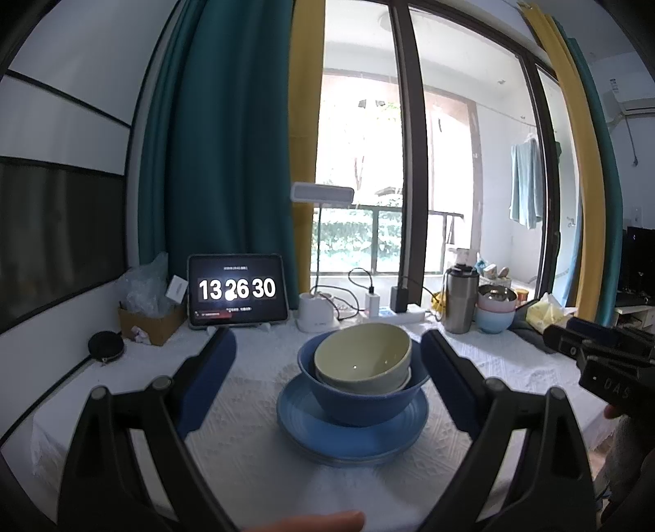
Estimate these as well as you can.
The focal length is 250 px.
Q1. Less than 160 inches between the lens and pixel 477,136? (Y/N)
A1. Y

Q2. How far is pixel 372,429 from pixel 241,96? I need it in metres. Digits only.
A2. 0.759

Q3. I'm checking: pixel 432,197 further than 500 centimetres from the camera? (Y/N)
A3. N

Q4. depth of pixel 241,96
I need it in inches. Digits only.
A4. 21.0

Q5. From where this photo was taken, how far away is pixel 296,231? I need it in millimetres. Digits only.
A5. 639

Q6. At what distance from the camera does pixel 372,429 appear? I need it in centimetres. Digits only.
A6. 25.5

